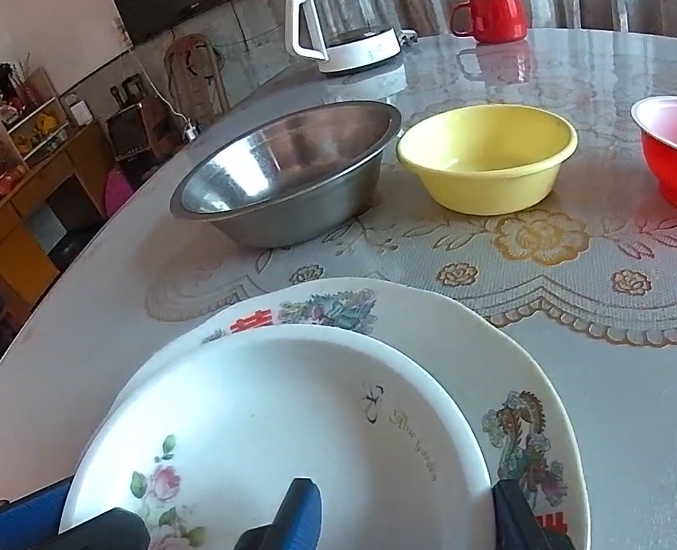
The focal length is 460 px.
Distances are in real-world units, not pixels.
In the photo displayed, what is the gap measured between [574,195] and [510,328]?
127 mm

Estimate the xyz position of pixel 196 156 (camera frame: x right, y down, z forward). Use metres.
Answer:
(-0.193, -0.165, 0.583)

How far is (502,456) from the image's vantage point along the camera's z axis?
12.2 centimetres

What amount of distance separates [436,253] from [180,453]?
0.175 meters

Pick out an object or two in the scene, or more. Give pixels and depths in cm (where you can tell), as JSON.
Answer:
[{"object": "red mug", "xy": [489, 17], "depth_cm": 61.1}, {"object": "dragon-patterned plate", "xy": [529, 443], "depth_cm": 11.8}, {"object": "rose plate", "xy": [363, 542], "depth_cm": 11.9}, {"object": "steel bowl", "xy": [285, 177], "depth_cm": 36.9}, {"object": "yellow bowl", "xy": [485, 155], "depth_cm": 31.6}, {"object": "glass kettle", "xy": [345, 23]}]

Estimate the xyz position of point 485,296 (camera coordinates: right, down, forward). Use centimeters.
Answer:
(7.4, 0.9, 22.2)

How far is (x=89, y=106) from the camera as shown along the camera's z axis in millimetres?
2544

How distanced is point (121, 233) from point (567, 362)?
1.512 ft

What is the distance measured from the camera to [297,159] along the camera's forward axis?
365 mm

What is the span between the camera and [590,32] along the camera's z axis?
2.053 ft

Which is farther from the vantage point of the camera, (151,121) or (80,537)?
(151,121)

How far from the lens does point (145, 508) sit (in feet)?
0.481

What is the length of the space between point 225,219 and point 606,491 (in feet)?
0.801

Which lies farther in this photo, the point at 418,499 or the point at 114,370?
the point at 114,370

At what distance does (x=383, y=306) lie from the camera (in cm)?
18.2

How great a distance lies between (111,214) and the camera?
2.615 m

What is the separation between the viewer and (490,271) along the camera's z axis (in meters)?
0.234
